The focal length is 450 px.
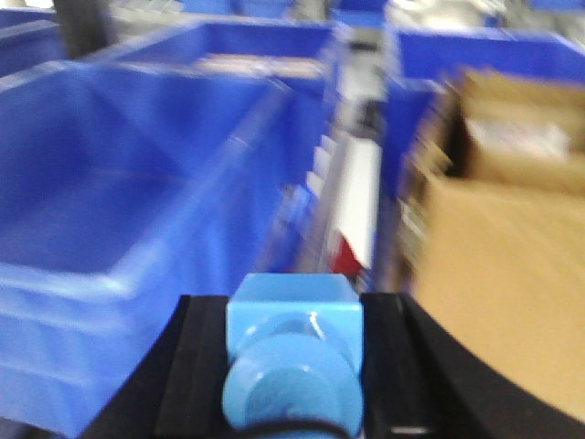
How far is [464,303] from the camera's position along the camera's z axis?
12.51 inches

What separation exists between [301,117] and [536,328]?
15.84 inches

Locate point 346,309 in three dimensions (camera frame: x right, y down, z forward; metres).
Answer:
(0.012, 0.022, 0.098)

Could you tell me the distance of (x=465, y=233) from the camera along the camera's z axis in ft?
0.964

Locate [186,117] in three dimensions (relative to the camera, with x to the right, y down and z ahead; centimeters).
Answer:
(-14.3, -12.2, 62.8)

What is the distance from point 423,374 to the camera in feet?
0.290

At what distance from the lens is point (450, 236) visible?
0.978 feet

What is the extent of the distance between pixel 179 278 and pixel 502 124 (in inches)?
15.73

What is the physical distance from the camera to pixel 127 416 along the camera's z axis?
0.244 ft

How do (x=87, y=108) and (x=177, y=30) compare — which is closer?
(x=87, y=108)

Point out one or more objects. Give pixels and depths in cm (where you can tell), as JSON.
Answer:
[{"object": "small bright blue plastic block", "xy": [292, 312], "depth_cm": 9.7}, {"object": "brown cardboard box", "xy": [512, 303], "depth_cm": 30.6}, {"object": "large blue plastic bin", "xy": [101, 275]}]

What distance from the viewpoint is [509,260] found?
0.293 m

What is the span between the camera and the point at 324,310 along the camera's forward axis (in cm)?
9.7

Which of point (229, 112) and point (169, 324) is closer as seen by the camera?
point (169, 324)

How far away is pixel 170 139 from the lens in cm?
65.3

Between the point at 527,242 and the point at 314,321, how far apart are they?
0.234 metres

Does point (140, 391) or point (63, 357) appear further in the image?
point (63, 357)

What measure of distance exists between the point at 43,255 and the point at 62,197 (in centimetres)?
12.2
